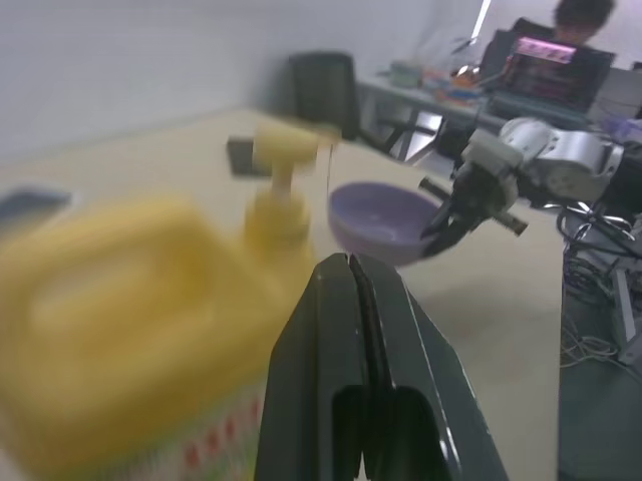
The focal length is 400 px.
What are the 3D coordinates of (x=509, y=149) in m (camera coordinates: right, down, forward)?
(0.173, -0.084, 0.363)

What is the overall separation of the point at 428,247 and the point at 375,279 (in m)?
0.347

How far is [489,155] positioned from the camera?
36.3 cm

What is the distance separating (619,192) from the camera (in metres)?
0.348

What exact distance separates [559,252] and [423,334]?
0.646 metres

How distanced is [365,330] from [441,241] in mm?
360

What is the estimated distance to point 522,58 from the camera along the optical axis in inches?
52.70

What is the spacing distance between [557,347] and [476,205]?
0.636 ft

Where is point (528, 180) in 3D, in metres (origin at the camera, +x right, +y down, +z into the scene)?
(0.196, -0.057, 0.374)

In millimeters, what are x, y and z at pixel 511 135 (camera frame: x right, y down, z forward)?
(180, -101, 375)

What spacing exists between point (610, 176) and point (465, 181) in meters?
0.123

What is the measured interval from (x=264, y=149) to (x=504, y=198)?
0.986 feet

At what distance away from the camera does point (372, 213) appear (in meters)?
0.477

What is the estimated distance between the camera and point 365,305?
2.79 inches

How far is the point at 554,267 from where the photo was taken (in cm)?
57.1

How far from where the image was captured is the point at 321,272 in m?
0.079

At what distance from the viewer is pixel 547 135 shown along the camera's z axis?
369 mm

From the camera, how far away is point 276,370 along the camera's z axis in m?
0.064
